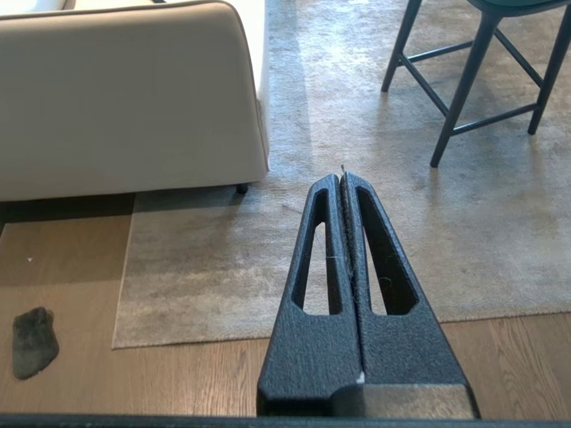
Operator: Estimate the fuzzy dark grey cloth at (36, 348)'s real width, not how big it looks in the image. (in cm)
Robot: 10.9
